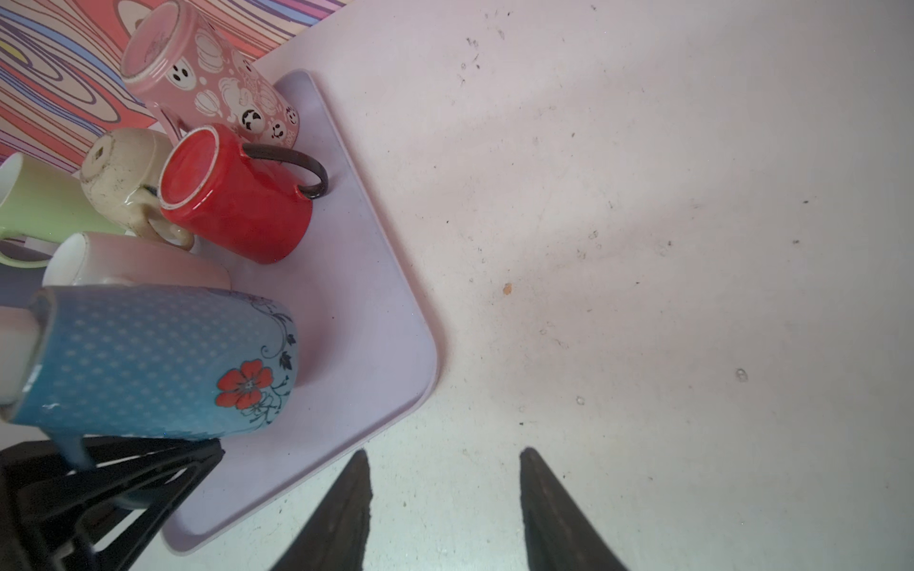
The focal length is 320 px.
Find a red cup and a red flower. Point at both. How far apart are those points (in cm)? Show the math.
Red cup: at (230, 195), depth ~ 23.9 cm
Red flower: at (243, 383), depth ~ 18.3 cm
Difference in the image plane ~ 12.4 cm
Depth difference = 23.9 - 18.3 = 5.6 cm
Straight-line distance = sqrt(difference in the image plane**2 + depth difference**2) = sqrt(12.4**2 + 5.6**2) = 13.6 cm
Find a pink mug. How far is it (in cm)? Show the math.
Location: (198, 84)
Edges: (166, 132), (244, 57)
Span in pixels = sqrt((244 - 166)**2 + (132 - 57)**2) = 108 px
Real span ~ 9.2 cm
Depth = focal length * real span / span in pixels = 320 * 9.2 / 108 = 27.3 cm
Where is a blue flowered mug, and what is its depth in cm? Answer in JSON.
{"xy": [157, 361], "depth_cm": 15.6}
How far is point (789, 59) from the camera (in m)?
0.192
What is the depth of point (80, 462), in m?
0.153
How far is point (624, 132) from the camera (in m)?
0.217
